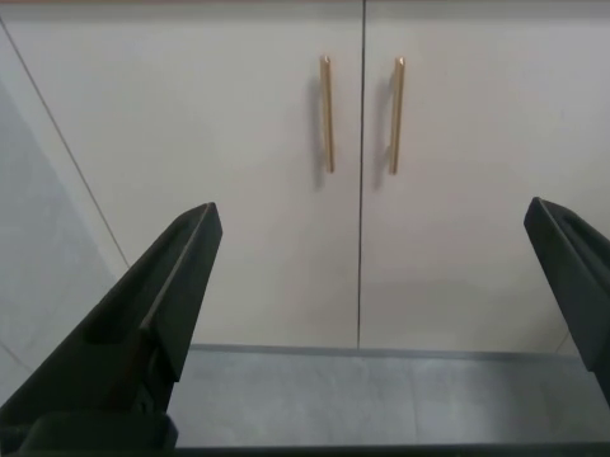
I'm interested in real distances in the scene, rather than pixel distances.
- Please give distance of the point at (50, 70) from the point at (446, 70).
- 0.396 meters
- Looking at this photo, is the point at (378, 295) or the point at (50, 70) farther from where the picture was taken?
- the point at (378, 295)
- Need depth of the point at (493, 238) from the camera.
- 0.532 meters
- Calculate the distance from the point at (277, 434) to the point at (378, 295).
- 0.331 meters
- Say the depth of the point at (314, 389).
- 0.797 meters
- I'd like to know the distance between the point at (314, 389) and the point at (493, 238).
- 0.463 meters
